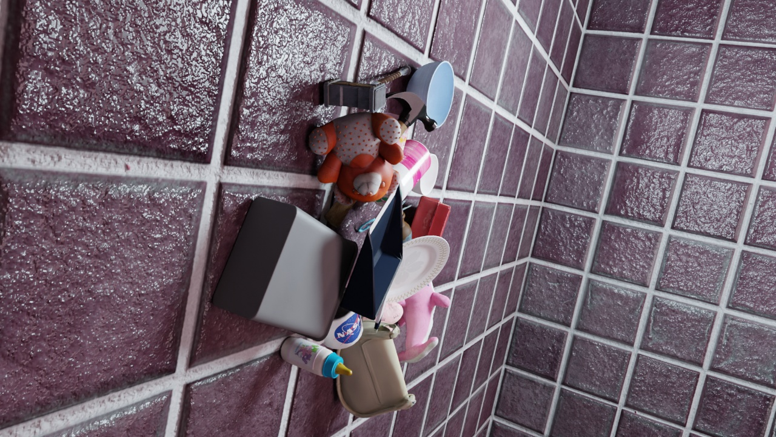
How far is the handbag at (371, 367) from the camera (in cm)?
126.8
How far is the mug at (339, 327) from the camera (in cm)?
111.0
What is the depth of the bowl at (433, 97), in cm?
126.8
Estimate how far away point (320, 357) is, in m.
1.004
